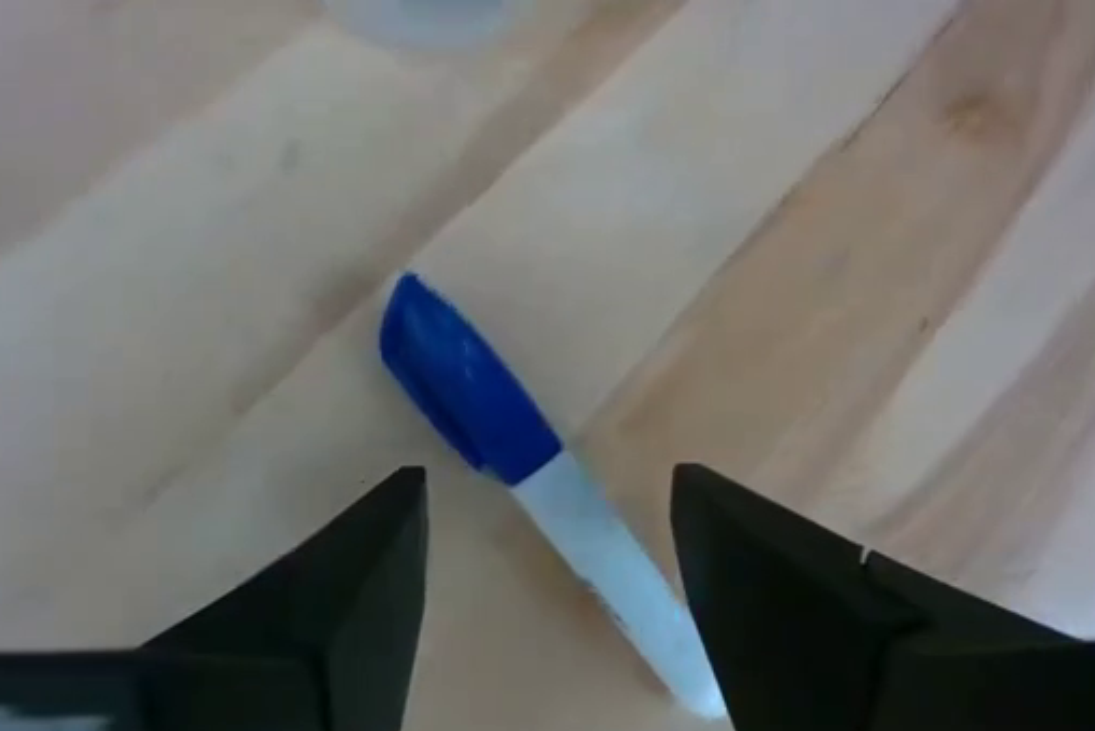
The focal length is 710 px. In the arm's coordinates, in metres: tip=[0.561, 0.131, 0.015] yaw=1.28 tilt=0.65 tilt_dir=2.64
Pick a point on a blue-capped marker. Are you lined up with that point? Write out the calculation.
Blue-capped marker: pixel (535, 497)
Where the gripper would land if lowered straight down: (552, 510)
Gap right in the picture: about -0.003 m
Gap up in the picture: about 0.002 m
Picture right, in the arm's axes = (cos(yaw), sin(yaw)) = (cos(1.28), sin(1.28)) = (0.287, 0.958)
Picture up, in the arm's axes = (-sin(yaw), cos(yaw)) = (-0.958, 0.287)
Move = gap right * picture right + gap up * picture up = -0.003 * (0.287, 0.958) + 0.002 * (-0.958, 0.287) = (-0.003, -0.002) m
Target = tip + move = (0.561, 0.131) + (-0.003, -0.002) = (0.558, 0.129) m
Distance to move = sqrt((-0.003)^2 + (-0.002)^2) = 0.004 m
Lined up (within 0.02 m)? 0.004 < 0.02, so yes
